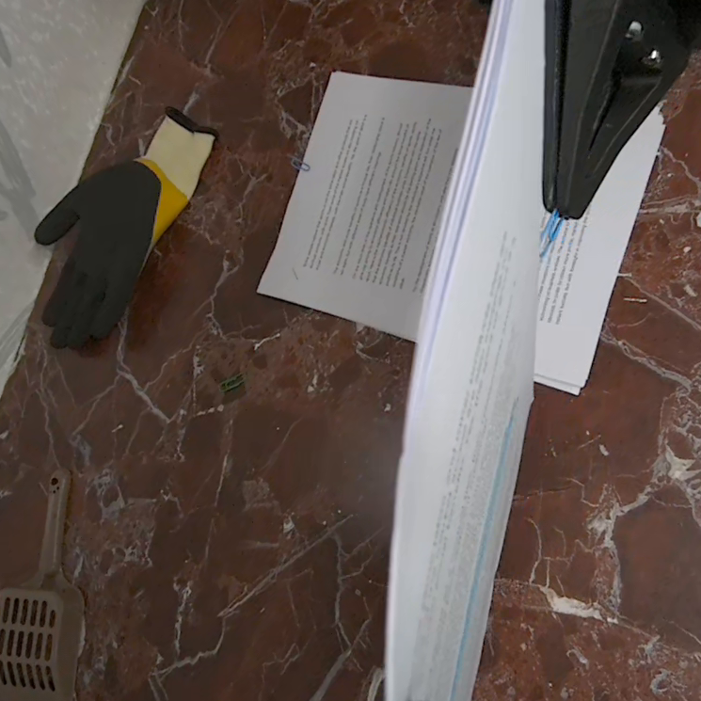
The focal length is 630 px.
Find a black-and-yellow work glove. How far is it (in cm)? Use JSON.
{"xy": [124, 205], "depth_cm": 61.3}
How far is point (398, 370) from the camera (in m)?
0.52
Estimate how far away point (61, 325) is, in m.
0.62
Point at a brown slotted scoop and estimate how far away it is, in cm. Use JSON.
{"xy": [37, 616], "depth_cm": 56.0}
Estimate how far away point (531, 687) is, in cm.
44.4
